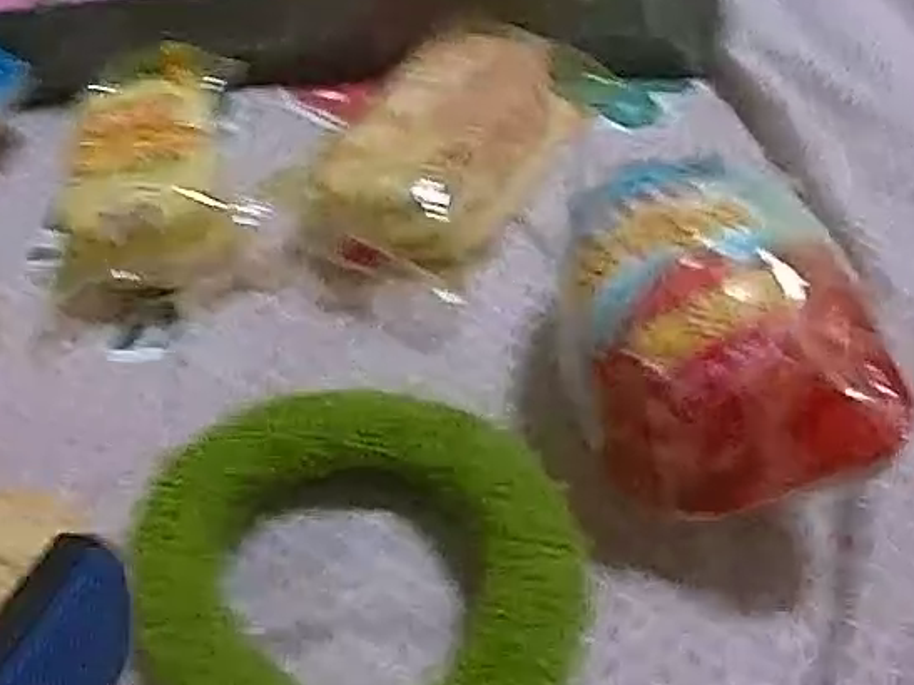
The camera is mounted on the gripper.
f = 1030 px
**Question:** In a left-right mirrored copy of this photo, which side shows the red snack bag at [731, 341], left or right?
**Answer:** left

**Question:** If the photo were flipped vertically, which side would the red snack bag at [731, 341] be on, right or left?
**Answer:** right

